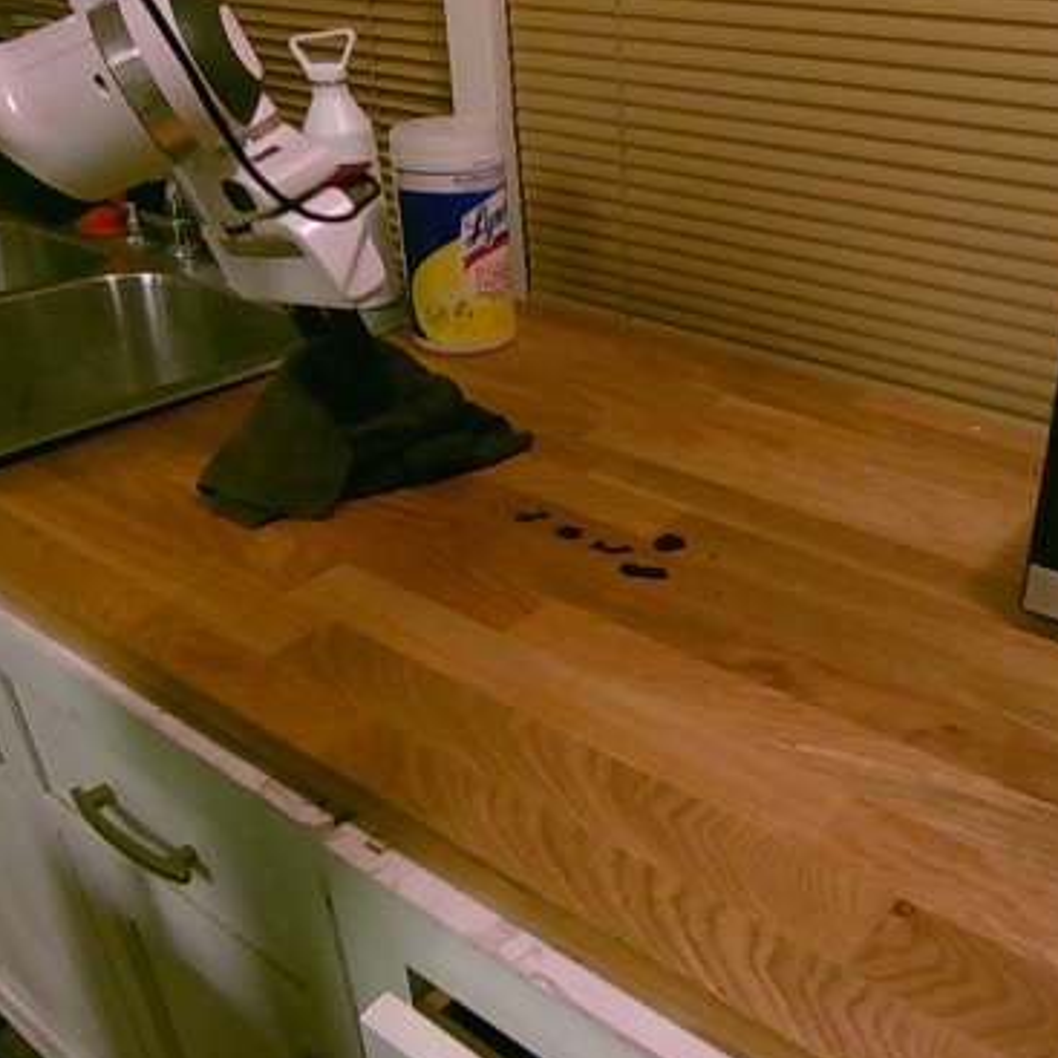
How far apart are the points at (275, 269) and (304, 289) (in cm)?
3.4
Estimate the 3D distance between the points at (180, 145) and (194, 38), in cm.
6.3
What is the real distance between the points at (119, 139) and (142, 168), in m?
0.03
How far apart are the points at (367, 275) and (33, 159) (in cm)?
20.5
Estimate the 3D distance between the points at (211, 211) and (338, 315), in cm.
10.7
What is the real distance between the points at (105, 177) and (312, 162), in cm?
13.0
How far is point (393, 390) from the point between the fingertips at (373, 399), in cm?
3.0
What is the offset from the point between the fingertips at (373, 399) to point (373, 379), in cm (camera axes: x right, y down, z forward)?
1.0, -1.0, -3.8
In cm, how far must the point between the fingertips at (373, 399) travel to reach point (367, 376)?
4.4
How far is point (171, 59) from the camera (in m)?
0.65
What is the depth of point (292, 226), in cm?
75.1
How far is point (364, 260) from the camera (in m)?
0.78
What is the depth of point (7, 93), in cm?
64.0
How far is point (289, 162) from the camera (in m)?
0.75
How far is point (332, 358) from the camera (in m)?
0.91
